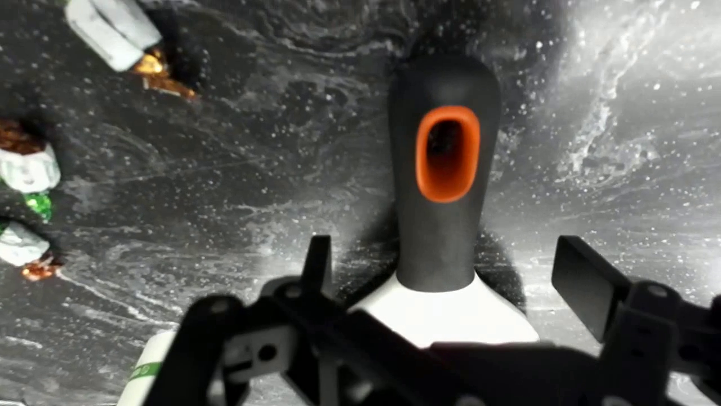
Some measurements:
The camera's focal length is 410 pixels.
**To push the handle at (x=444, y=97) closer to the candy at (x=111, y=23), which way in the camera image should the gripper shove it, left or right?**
Left.

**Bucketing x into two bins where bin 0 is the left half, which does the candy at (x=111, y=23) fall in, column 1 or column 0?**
Column 0.

